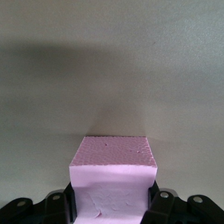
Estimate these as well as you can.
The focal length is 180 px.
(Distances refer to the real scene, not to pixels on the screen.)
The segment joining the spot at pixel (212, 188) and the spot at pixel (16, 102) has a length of 21.9 cm.
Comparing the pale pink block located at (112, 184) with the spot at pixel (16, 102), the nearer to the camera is the pale pink block located at (112, 184).
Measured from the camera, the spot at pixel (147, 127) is 17.1 cm away.
